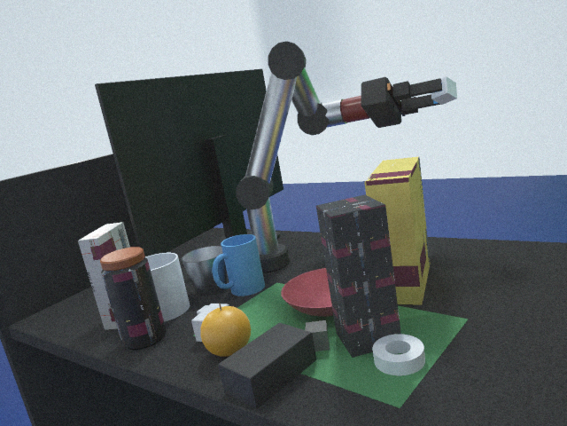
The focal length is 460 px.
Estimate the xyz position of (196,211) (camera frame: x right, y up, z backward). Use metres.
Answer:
(-0.195, 0.003, -1.029)

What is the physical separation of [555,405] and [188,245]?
95.6 centimetres

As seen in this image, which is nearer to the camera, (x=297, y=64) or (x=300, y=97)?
(x=297, y=64)

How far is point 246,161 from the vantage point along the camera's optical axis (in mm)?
1198

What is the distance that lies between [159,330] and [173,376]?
11.7 cm

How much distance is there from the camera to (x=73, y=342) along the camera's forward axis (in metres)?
0.805

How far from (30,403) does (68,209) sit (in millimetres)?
419

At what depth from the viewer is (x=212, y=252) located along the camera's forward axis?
0.949 metres

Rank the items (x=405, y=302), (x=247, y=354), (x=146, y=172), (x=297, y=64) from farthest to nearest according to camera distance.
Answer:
(x=146, y=172)
(x=297, y=64)
(x=405, y=302)
(x=247, y=354)

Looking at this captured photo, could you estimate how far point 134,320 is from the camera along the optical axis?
719 millimetres

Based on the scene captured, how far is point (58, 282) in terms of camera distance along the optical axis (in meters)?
1.019

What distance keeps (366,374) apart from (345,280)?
0.119m

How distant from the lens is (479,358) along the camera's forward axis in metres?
0.566

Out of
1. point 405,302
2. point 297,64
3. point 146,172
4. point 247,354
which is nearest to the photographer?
point 247,354

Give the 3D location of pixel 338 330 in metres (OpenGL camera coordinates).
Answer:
(0.079, -0.168, -0.658)

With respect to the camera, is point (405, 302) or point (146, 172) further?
point (146, 172)

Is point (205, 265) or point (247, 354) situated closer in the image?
point (247, 354)

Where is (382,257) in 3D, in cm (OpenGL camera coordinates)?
(12.7, -5.7, -59.0)

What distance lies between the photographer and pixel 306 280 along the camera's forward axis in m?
0.822

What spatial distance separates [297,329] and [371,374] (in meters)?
0.113

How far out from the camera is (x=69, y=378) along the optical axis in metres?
1.042

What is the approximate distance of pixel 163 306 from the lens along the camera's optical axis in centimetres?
81.5

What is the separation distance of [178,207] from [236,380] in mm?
504
